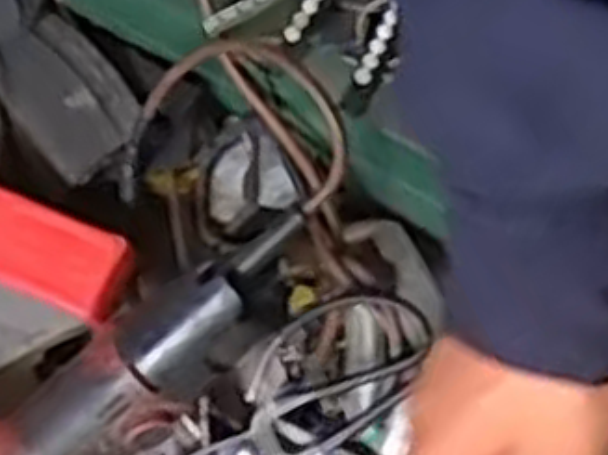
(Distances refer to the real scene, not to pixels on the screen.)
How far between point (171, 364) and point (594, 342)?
276 mm

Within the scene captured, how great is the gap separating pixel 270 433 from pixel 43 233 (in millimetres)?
157

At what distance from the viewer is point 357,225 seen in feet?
2.370

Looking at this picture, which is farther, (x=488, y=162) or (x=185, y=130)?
(x=185, y=130)

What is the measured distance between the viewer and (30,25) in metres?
0.783

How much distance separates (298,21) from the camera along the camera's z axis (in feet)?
2.130

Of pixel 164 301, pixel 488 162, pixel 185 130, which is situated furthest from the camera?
pixel 185 130

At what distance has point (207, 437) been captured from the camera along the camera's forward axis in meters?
0.692

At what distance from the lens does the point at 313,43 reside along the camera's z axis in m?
0.647

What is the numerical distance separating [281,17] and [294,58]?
2.2 cm

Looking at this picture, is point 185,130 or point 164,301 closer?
point 164,301

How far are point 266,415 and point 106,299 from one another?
0.337ft

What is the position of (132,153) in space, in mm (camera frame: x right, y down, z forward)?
(-89, -39, 716)

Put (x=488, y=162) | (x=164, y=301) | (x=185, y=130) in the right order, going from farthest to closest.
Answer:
(x=185, y=130)
(x=164, y=301)
(x=488, y=162)

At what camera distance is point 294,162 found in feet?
2.322

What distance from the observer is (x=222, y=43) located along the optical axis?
64.5 centimetres

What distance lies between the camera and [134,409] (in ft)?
2.150

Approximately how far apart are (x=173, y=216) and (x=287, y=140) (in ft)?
0.312

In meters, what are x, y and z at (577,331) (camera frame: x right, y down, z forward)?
(0.085, 0.032, 0.425)

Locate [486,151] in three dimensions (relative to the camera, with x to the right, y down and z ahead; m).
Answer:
(0.055, -0.023, 0.408)

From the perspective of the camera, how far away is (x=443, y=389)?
0.450 meters

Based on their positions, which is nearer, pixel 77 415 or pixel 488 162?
pixel 488 162
